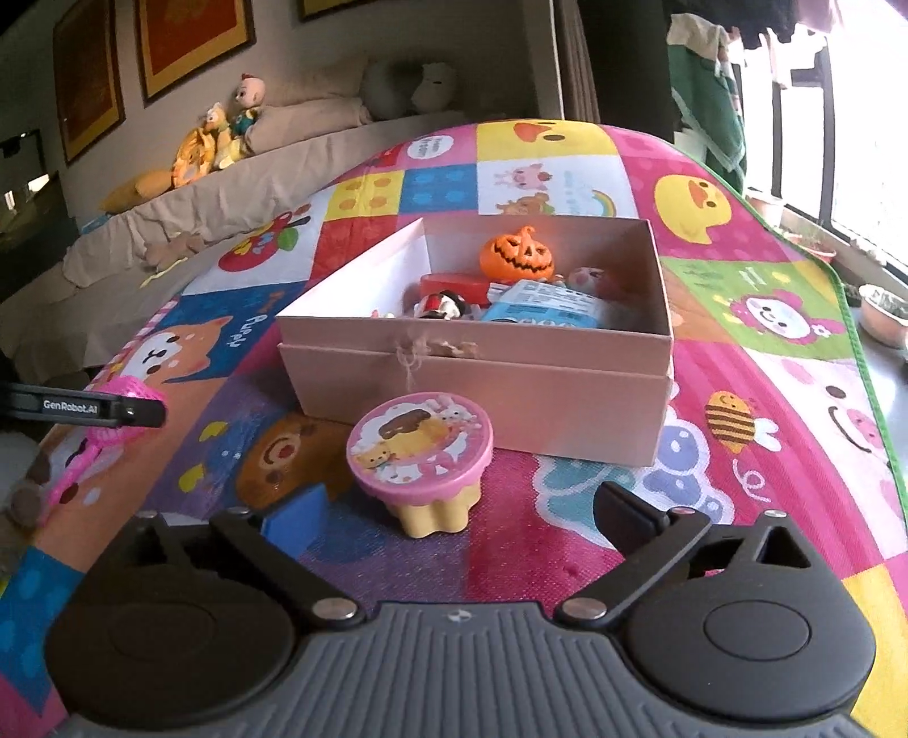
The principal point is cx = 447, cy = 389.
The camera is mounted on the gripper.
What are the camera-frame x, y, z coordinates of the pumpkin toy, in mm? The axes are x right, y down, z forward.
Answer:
(43, -98, 304)
